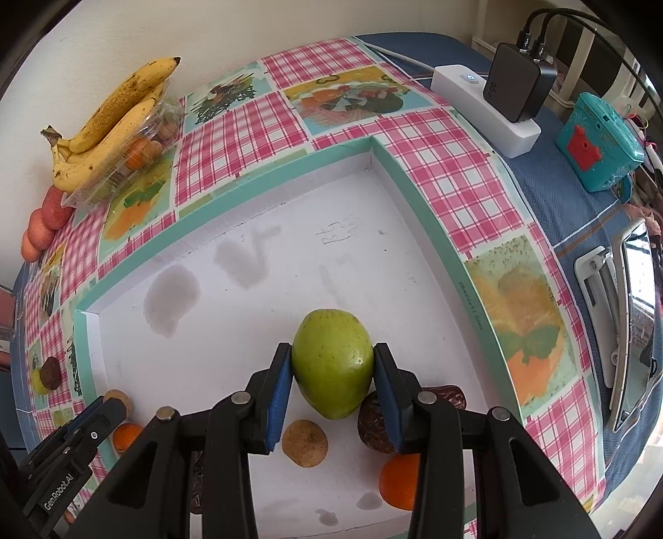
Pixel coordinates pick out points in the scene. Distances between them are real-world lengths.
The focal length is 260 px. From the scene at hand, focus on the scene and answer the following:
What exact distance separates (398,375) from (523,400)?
0.359ft

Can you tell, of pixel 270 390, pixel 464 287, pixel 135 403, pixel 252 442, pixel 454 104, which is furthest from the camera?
pixel 454 104

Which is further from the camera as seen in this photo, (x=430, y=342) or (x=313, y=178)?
(x=313, y=178)

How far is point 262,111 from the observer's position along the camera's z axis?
0.680ft

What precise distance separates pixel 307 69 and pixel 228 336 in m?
0.306

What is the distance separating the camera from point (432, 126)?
0.166 meters

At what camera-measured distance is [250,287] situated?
155 mm

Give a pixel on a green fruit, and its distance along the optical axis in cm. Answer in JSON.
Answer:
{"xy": [331, 373], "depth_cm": 10.4}

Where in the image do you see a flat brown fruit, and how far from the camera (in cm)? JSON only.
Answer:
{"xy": [305, 443], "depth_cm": 11.0}

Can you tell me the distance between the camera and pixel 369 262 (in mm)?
149

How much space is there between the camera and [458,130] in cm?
16.3

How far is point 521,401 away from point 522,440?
0.318 ft

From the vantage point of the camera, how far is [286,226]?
16.2 centimetres

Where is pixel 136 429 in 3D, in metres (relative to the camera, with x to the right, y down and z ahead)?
(-0.147, 0.110, 0.128)

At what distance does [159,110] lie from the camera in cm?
16.6

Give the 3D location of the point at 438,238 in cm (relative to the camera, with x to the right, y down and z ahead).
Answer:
(5.7, -2.5, 12.5)

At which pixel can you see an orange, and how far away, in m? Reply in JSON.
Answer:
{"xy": [400, 481], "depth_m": 0.092}

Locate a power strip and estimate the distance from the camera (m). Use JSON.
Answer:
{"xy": [485, 108], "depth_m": 0.151}

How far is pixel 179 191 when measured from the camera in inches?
7.30

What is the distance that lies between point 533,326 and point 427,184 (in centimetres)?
12.2
